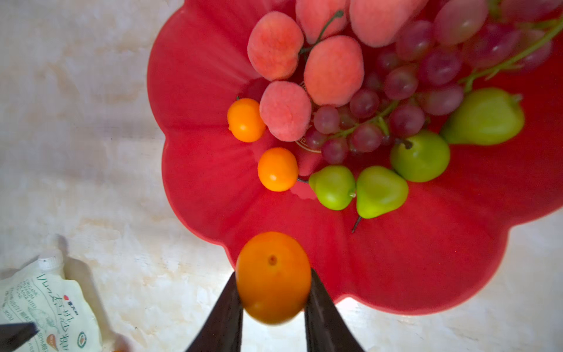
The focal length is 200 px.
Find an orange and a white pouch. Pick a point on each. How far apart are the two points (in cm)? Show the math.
Orange: pixel (272, 270), depth ≈ 7.5 cm
White pouch: pixel (42, 298), depth ≈ 27.2 cm
Gap across the image ≈ 34.7 cm
Depth gap = 27.2 - 7.5 = 19.7 cm
Straight-line distance = √(gap across the image² + depth gap²) = √(34.7² + 19.7²) = 39.9 cm
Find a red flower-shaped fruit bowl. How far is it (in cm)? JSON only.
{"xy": [419, 258], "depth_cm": 11.8}
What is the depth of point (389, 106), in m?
0.128
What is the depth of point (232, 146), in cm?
17.5
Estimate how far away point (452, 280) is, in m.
0.107
